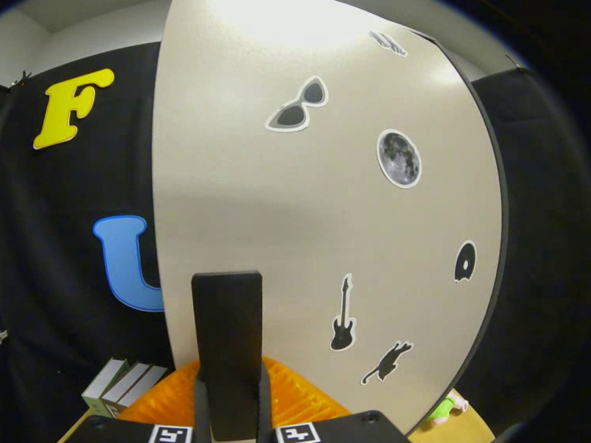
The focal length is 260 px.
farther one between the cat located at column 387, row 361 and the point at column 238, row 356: the cat located at column 387, row 361
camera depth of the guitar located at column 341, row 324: 170 millimetres
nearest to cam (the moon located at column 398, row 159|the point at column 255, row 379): the point at column 255, row 379
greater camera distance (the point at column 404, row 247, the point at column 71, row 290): the point at column 71, row 290
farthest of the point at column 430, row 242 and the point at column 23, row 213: the point at column 23, row 213
